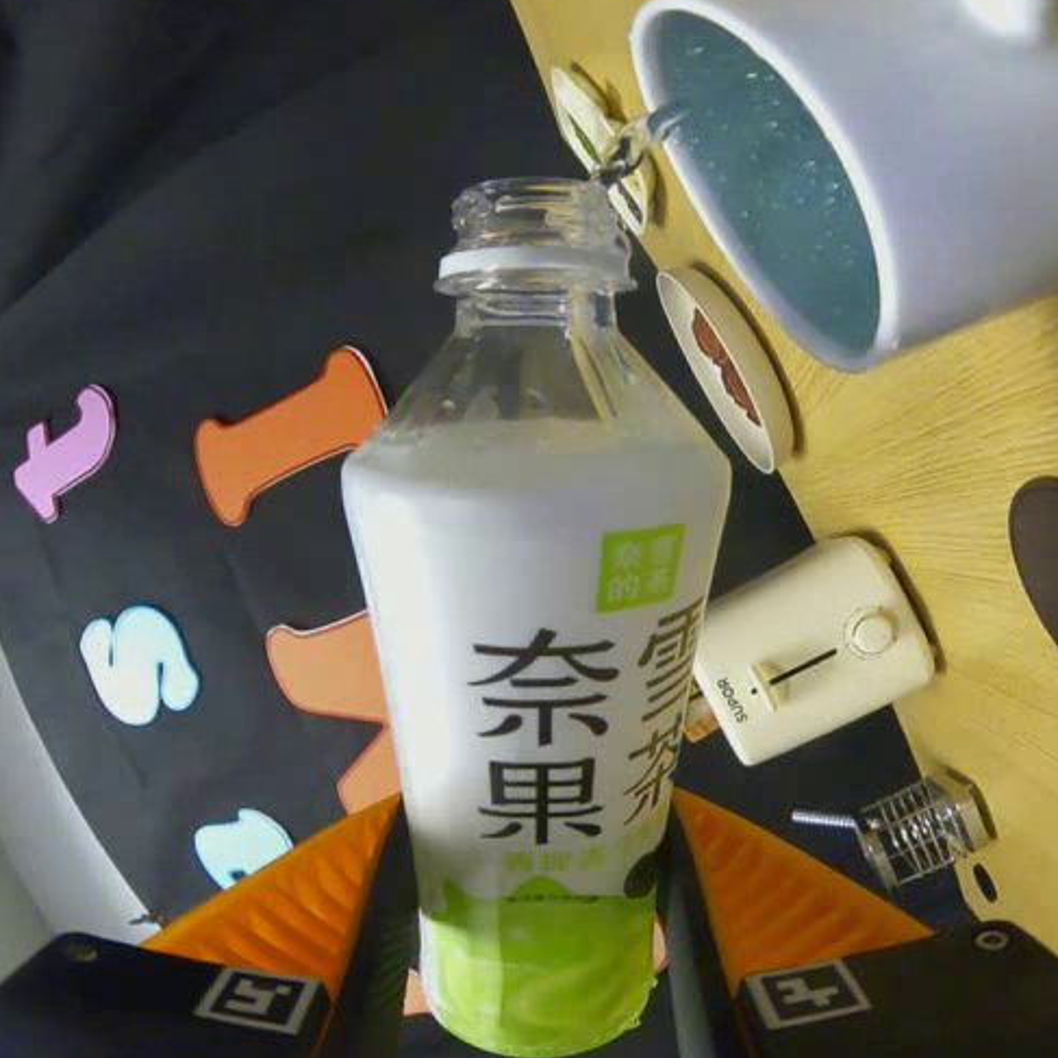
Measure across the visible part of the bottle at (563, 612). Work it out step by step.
Actual size ≈ 4.7 cm
Edges: (376, 643), (706, 590)
Apparent size = √((706 - 376)² + (643 - 590)²) = 334 px
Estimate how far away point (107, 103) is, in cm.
81.0
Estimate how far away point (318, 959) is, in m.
0.077
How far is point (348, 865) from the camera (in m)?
0.106
